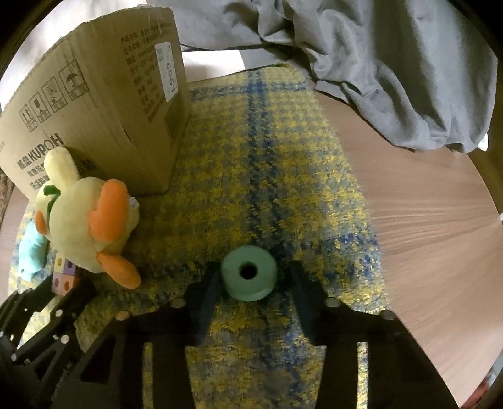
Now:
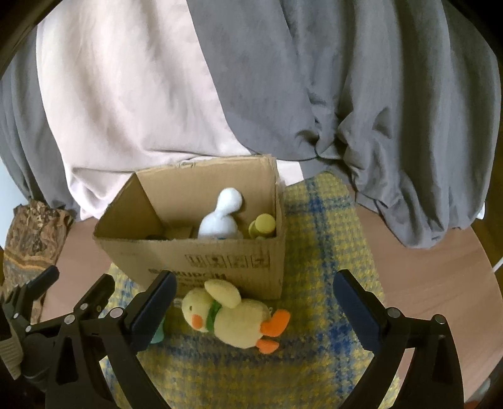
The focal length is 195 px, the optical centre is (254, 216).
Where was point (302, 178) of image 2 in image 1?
[243, 68]
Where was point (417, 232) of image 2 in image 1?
[408, 123]
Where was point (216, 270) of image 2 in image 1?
[47, 128]
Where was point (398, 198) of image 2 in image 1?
[375, 87]
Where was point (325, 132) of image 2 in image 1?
[265, 6]
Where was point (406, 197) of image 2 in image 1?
[387, 87]
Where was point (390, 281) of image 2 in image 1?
[373, 180]
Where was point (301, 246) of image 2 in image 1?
[219, 124]
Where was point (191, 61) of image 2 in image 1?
out of view
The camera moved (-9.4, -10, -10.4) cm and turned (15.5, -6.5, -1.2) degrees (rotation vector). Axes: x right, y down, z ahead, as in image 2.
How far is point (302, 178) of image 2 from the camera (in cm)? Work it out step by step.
Same point in image 1: (243, 68)
Lens distortion: too large to triangulate
Depth by eye ≈ 45.5 cm
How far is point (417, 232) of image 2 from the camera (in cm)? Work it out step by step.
Same point in image 1: (408, 123)
Lens distortion: too large to triangulate
Depth by eye ≈ 27.8 cm
